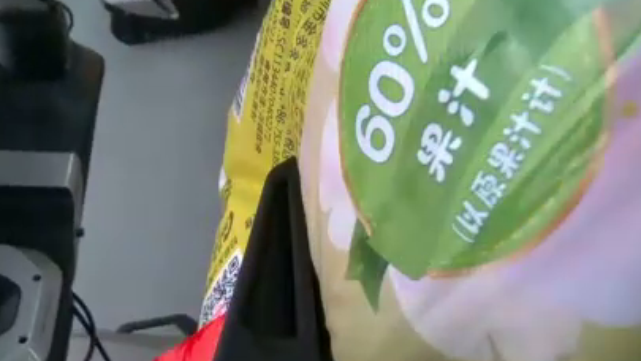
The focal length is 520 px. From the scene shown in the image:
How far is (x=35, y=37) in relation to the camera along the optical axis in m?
0.537

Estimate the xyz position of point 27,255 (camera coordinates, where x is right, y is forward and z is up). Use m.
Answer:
(-0.264, 0.439, -0.067)

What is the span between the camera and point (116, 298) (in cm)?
123.3

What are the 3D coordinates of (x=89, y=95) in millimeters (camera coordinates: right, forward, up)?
(-267, 578, 98)

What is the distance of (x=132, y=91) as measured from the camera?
1832 mm

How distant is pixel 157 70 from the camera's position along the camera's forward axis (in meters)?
1.918

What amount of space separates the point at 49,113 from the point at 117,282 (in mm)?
821

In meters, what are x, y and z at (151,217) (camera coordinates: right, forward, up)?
(-0.477, 1.411, -0.103)

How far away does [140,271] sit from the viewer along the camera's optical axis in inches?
50.75

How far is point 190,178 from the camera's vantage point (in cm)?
152.5

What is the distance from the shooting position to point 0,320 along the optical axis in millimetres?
394

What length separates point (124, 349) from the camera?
1.071 metres

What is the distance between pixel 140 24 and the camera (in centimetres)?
192.9

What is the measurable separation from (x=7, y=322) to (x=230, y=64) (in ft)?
5.422

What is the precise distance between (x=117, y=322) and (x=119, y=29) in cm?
121.7

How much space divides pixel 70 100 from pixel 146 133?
114.4cm

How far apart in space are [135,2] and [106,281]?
3.628 feet

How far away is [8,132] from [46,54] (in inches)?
3.96
